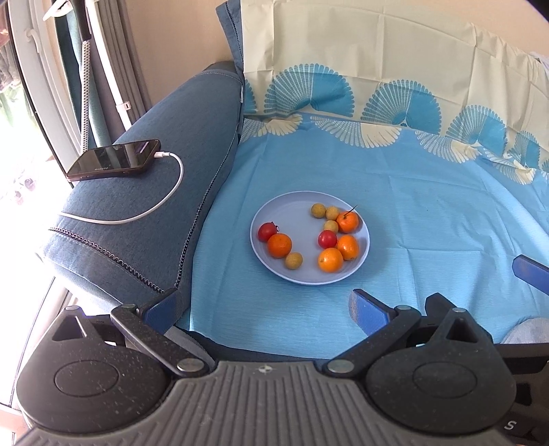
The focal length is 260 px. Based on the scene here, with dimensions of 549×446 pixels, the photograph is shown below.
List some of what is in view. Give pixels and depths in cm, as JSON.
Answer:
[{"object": "blue sofa armrest", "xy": [164, 191], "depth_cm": 32.7}, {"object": "pale blue plate", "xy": [294, 209], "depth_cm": 46.8}, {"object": "black phone", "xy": [114, 164], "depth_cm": 31.9}]

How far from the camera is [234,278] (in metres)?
0.383

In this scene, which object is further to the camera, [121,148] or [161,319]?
[121,148]

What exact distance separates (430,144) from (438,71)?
0.791ft

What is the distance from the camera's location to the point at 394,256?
1.324 feet

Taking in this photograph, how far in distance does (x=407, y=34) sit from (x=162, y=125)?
27.42 inches

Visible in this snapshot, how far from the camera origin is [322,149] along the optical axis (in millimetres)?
613

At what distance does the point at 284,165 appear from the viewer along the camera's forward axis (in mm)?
569

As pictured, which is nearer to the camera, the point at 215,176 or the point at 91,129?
the point at 215,176

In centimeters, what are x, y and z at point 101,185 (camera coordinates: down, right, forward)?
(-6.3, -23.5, 30.1)

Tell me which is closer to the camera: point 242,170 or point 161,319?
point 161,319

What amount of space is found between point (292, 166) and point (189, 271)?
1.105ft

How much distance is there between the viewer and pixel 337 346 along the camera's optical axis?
31.5cm

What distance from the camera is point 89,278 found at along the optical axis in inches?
8.92

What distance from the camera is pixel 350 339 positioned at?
1.050ft

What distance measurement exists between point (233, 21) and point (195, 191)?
0.572 m

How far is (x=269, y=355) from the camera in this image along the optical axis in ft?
1.028

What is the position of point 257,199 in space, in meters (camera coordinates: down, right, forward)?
(-0.059, -0.020, 0.497)
